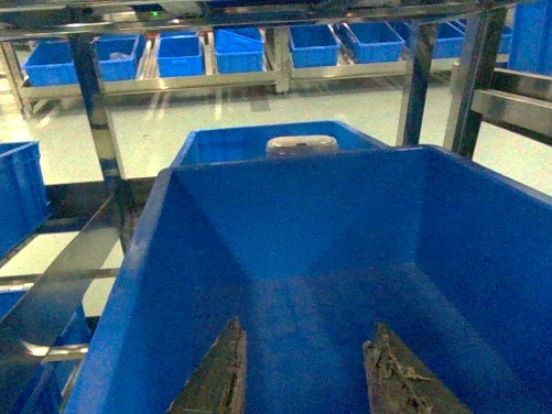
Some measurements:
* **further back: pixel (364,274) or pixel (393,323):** pixel (364,274)
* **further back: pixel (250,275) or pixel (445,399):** pixel (250,275)
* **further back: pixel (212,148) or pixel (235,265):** pixel (212,148)
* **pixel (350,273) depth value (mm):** 604
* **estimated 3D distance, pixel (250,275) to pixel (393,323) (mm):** 199
